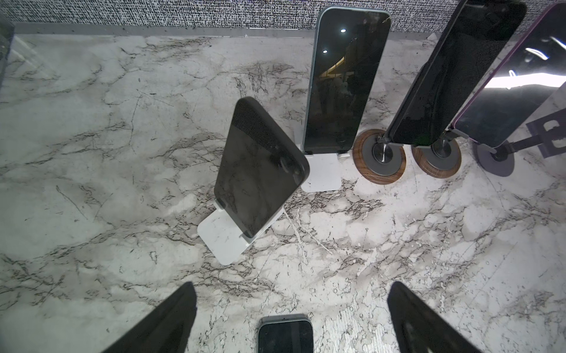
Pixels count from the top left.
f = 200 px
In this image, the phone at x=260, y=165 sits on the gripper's left.
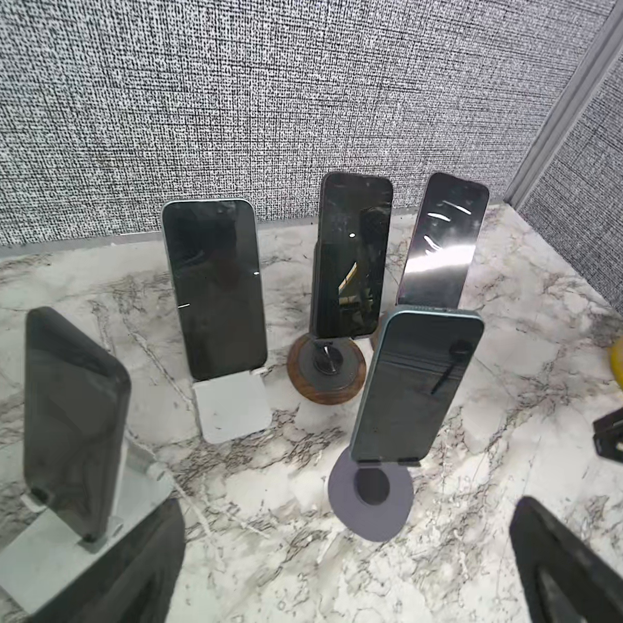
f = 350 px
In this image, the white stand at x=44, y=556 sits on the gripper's left.
